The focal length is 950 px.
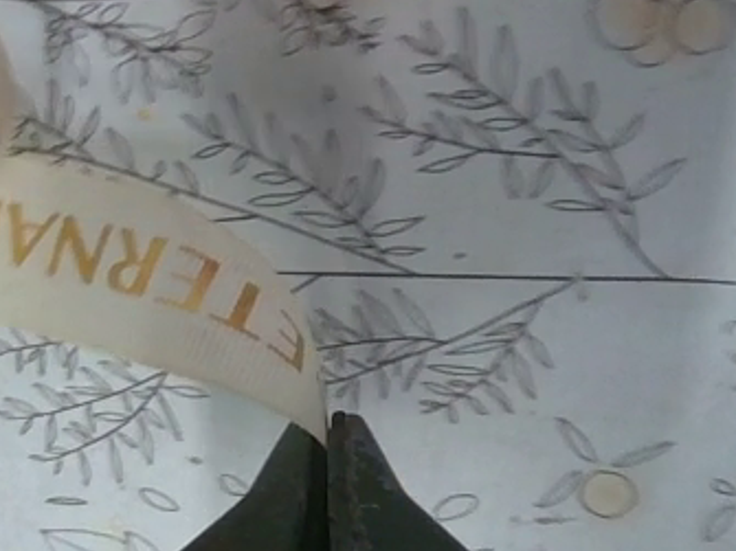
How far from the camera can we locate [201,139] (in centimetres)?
14.9

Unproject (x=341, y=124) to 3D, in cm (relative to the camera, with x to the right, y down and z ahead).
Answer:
(-0.4, -2.3, 14.5)

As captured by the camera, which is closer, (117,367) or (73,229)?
(73,229)

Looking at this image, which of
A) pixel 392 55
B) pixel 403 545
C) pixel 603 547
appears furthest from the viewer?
pixel 603 547

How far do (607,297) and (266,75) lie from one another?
0.06 metres

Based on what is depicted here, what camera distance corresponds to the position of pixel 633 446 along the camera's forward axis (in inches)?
6.12

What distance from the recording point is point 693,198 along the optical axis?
0.461 ft

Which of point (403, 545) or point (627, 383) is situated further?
point (627, 383)

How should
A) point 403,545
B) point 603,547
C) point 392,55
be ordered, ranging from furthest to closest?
point 603,547, point 392,55, point 403,545

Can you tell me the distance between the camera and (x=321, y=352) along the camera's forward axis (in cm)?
15.8

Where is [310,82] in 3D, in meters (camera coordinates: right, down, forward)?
(-0.009, -0.029, 0.143)

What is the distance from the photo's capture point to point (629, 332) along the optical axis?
149mm

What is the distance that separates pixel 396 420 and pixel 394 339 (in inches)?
0.59

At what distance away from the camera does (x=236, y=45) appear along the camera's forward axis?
0.14 m

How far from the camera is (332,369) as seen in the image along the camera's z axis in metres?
0.16

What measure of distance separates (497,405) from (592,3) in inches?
2.51

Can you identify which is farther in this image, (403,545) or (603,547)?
(603,547)

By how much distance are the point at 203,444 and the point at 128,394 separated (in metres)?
0.02

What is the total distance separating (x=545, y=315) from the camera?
0.15 metres

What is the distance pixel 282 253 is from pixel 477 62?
1.68 inches

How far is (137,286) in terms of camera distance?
0.14 metres

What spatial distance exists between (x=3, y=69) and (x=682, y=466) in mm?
126

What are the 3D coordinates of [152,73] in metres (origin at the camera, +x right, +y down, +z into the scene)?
(-0.033, -0.031, 0.147)
